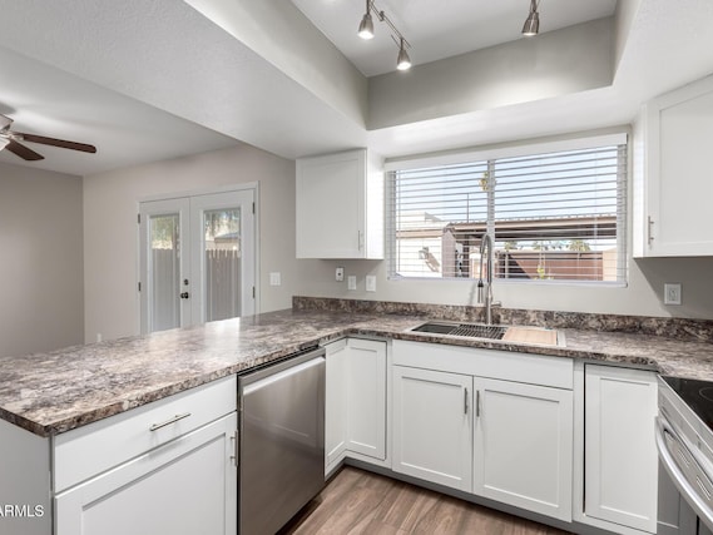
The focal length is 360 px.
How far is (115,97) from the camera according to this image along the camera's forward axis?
7.57ft

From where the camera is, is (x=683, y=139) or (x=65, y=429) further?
(x=683, y=139)

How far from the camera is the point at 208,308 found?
3488 millimetres

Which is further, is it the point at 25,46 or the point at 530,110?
the point at 530,110

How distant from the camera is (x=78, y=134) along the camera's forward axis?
9.78 feet

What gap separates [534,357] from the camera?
1704 mm

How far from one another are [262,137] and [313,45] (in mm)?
709

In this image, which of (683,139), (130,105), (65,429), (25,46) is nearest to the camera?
(65,429)

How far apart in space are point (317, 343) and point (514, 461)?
111 cm

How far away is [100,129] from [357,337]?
103 inches

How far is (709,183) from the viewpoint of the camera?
4.99 ft

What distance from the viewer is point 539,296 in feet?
7.37

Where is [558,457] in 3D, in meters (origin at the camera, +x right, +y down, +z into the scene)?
(0.93, 0.88, 1.68)

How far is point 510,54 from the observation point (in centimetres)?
180

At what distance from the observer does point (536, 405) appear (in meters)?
1.71

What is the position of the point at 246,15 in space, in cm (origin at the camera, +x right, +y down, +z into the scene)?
(-40, -92, 132)

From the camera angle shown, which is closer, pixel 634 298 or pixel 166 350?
pixel 166 350

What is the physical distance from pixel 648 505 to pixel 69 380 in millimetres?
2266

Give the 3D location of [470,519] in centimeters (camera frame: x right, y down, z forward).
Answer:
(57, 125, 181)

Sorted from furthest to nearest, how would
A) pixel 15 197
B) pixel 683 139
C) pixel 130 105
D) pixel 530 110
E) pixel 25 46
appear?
pixel 15 197 → pixel 130 105 → pixel 530 110 → pixel 683 139 → pixel 25 46

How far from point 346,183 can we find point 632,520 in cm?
230

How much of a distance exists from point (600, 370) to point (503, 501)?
808mm

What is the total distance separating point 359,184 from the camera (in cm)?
247
